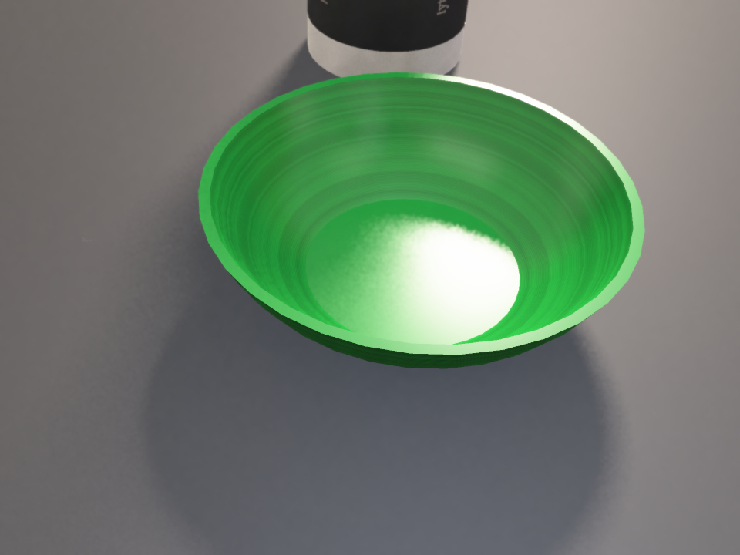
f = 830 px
Q: I need to know if pixel (x=458, y=16) is closer than 70 cm to the camera. True or false?
A: true
Q: Along the viewing direction, how far away is pixel (x=188, y=257)? Answer in a sentence.
A: Pixel (x=188, y=257) lies at roughly 25.4 cm from the camera.
Q: Can you tell how far the bowl at (x=420, y=218) is from the camera? Answer in a sentence.
A: The distance between the camera and the bowl at (x=420, y=218) comes out to 26.6 cm.
Q: Determine the distance from pixel (x=188, y=257) to the bowl at (x=420, y=218). Answer in a sentence.
A: The estimated distance from the bowl at (x=420, y=218) to pixel (x=188, y=257) is 7.4 cm.
Q: Camera-wise, pixel (x=663, y=420) or pixel (x=70, y=170), which is closer? Answer in a sentence.
A: In the depth comparison of pixel (x=663, y=420) and pixel (x=70, y=170), the closer one is pixel (x=663, y=420).
